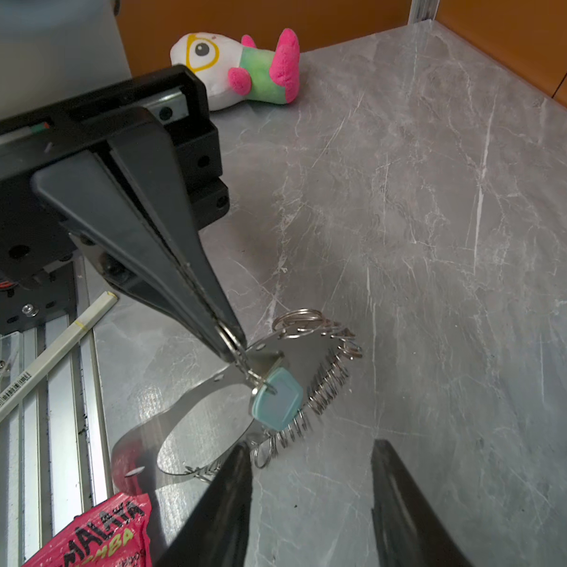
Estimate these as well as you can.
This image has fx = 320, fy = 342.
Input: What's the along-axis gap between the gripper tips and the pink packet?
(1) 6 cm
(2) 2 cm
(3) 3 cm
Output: (1) 6 cm
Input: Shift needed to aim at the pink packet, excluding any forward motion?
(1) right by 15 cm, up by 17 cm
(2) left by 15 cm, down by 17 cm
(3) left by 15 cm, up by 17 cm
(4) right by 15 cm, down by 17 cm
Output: (2) left by 15 cm, down by 17 cm
